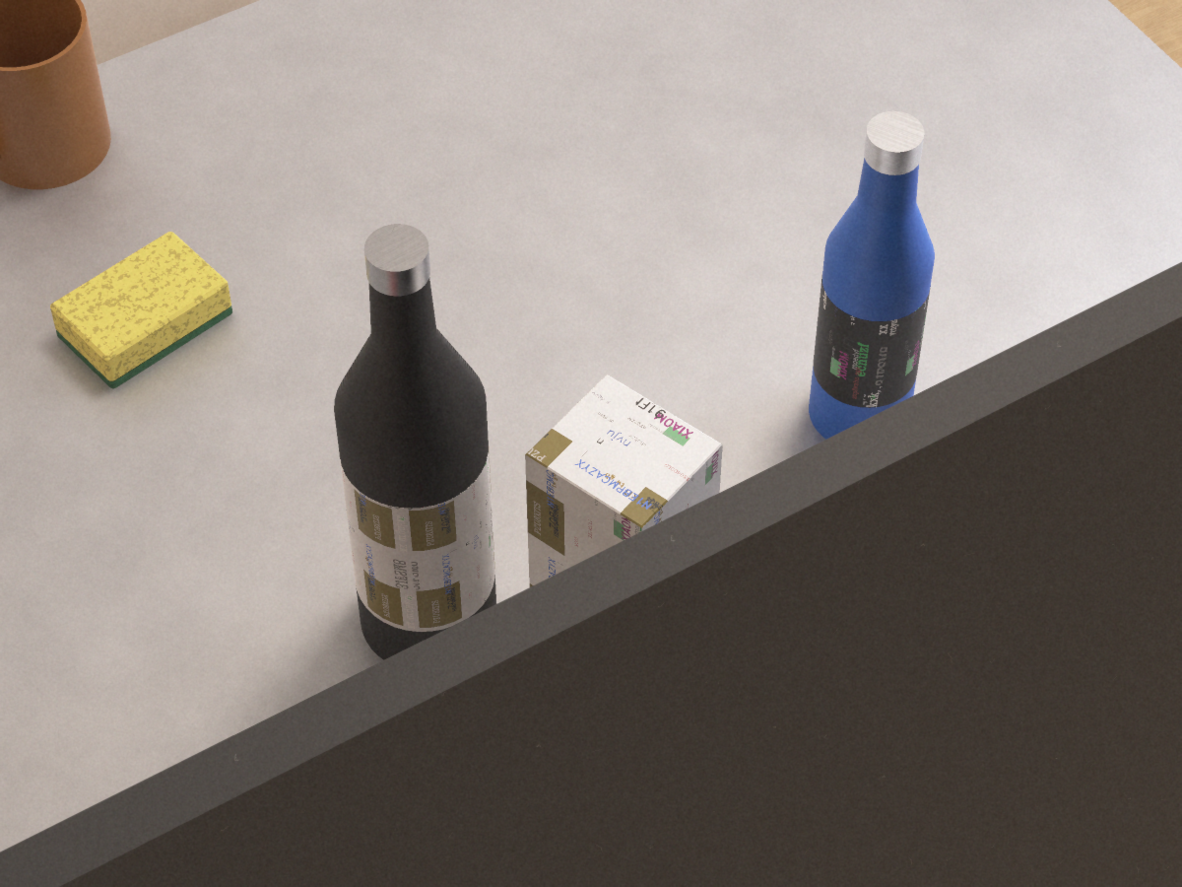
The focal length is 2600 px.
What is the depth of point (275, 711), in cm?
140.3
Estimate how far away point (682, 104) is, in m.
1.69
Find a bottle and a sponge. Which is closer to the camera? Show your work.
Bottle: pixel (413, 459), depth: about 127.0 cm
Sponge: pixel (141, 309), depth: about 154.1 cm
Comparison: 127.0 < 154.1
Closer to the camera: bottle
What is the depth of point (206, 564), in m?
1.46
